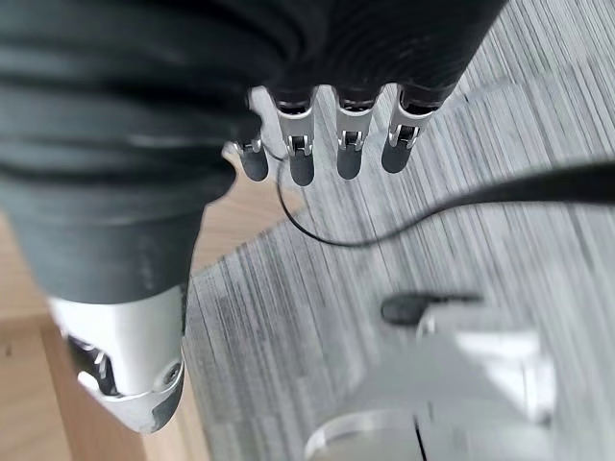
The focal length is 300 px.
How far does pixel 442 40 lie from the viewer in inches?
2.40

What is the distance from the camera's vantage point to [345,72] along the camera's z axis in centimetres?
7.0

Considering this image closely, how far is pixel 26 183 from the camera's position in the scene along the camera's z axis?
0.122 ft

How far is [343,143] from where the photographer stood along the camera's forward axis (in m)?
0.169

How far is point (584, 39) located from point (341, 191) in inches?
19.78

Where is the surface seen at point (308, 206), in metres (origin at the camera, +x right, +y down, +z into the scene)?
(0.037, -0.081, 0.653)

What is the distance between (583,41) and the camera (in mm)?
520

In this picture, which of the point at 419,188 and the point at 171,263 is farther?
the point at 419,188

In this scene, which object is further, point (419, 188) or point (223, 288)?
point (223, 288)

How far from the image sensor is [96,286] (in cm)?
4.9

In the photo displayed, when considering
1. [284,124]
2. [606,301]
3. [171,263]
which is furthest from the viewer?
[606,301]

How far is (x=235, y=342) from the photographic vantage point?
704 millimetres

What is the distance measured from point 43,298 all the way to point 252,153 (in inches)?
17.81

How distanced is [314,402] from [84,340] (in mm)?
673

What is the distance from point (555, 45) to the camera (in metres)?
0.531

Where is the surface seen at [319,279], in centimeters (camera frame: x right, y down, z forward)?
(5.9, 7.6, 64.4)

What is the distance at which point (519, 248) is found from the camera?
0.536 meters

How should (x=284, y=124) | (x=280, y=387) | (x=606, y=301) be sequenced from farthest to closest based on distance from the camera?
(x=280, y=387) → (x=606, y=301) → (x=284, y=124)

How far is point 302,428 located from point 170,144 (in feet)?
2.401

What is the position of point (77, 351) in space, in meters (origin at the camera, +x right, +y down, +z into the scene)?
(-0.042, 0.021, 0.060)

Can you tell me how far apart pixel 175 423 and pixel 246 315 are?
0.900 ft

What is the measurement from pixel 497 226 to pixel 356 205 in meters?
0.253
